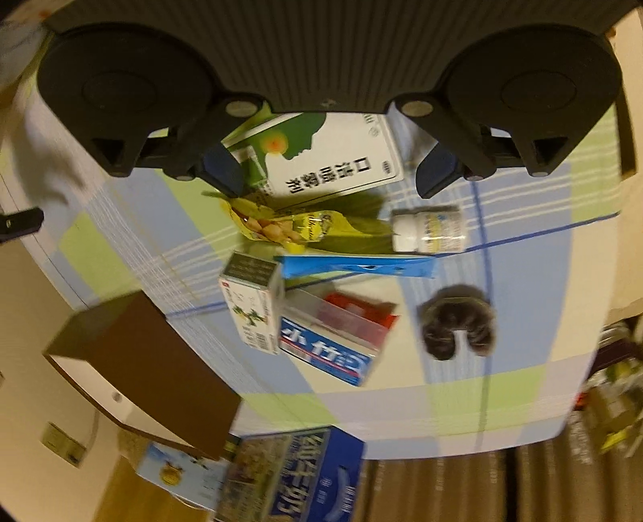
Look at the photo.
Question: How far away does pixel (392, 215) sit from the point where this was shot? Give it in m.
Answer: 0.200 m

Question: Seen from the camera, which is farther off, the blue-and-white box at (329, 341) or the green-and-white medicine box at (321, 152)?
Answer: The blue-and-white box

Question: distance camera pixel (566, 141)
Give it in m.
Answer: 0.061 m

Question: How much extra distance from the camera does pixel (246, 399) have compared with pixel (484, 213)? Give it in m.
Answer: 0.256 m

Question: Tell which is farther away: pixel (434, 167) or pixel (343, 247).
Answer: Pixel (343, 247)

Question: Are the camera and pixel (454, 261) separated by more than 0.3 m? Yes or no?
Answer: No

